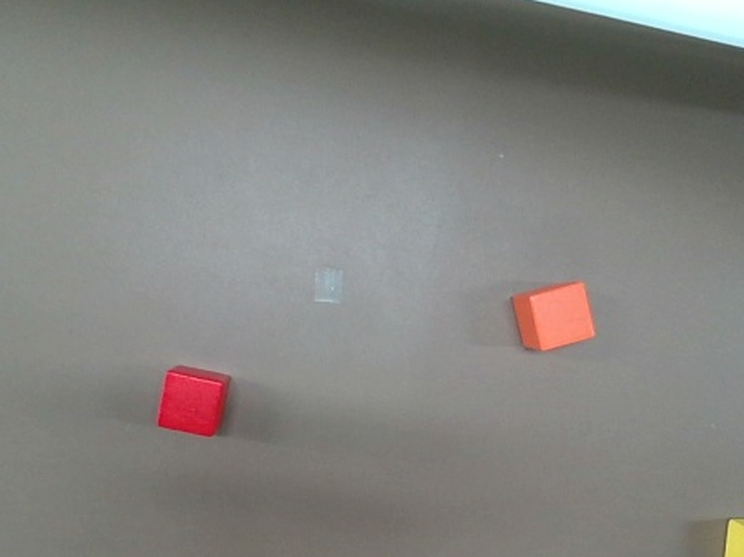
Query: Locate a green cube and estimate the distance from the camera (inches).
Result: This image doesn't seem to have a green cube in it.
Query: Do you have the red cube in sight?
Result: yep
